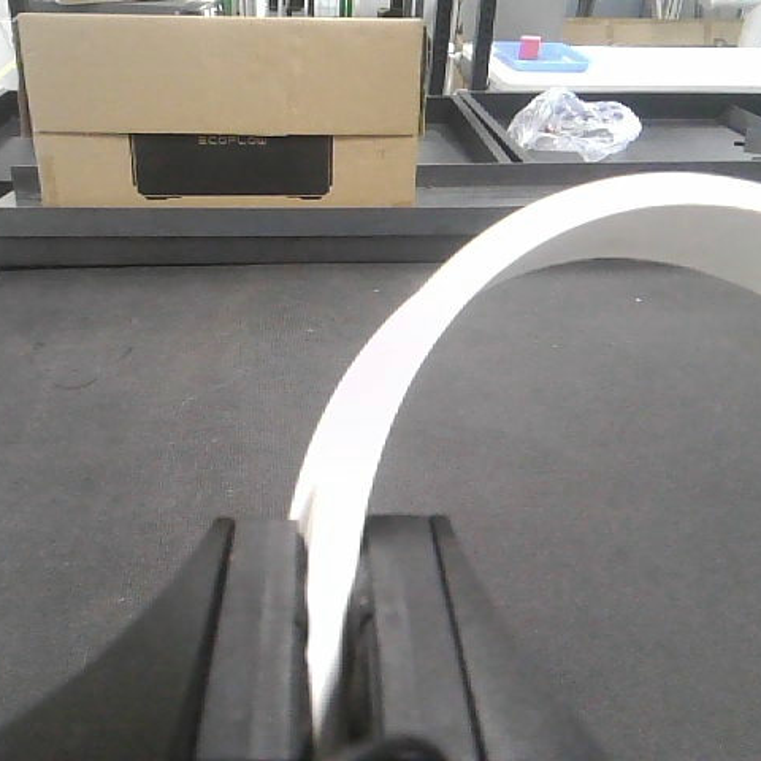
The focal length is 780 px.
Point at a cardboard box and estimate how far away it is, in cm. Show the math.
Location: (219, 72)
Edge pixels: (29, 110), (422, 110)
Apparent size = 422 - 29 = 393 px
True size ≈ 46.5 cm
Distance = focal length * true size / apparent size = 780 * 46.5 / 393 = 92.3 cm
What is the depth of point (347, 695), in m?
0.086
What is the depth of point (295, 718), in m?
0.073
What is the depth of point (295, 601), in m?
0.087
